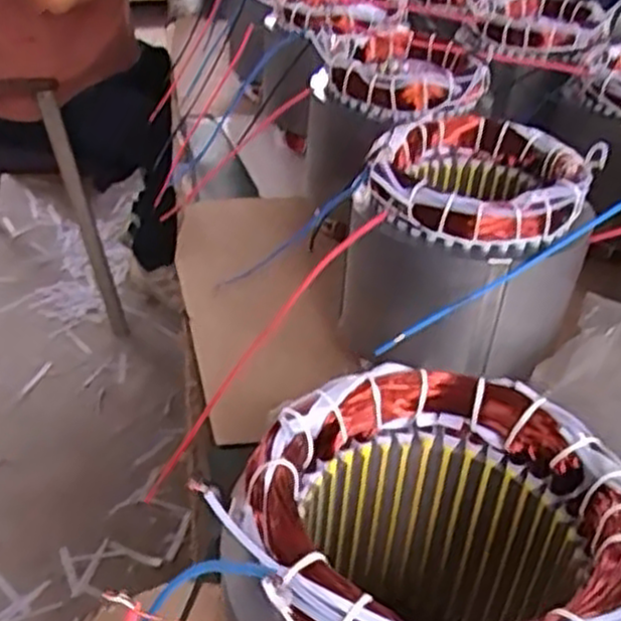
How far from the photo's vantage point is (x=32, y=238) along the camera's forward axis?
7.986 ft

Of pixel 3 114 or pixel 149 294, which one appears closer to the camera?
pixel 3 114

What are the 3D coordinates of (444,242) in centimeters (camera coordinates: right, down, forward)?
(8.2, -4.2, 48.8)

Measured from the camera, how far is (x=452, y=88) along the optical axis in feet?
2.189

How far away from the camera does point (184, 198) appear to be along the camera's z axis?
807 mm

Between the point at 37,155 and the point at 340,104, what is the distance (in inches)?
48.44

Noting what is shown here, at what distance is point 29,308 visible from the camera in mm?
2025

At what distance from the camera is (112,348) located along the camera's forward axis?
6.338 ft

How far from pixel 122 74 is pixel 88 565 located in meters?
1.093

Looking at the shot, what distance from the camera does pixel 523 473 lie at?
323 millimetres

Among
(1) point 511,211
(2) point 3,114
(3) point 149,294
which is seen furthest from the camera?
(3) point 149,294

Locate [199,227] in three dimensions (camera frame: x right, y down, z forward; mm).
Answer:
(-110, -81, 780)

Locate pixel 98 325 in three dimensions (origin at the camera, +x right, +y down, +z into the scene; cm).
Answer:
(-54.8, 3.9, 200.4)

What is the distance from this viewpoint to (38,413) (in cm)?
178.1

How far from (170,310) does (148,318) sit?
0.065 m

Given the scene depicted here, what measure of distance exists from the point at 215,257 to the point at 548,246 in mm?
360

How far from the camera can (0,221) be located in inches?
99.17

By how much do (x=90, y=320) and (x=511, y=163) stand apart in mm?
1614

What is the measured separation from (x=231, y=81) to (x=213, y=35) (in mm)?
231

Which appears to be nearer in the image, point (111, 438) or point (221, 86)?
point (221, 86)

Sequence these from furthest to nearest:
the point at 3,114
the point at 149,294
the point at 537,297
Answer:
the point at 149,294, the point at 3,114, the point at 537,297

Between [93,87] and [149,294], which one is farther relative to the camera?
[149,294]

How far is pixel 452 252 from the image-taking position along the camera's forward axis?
0.488m
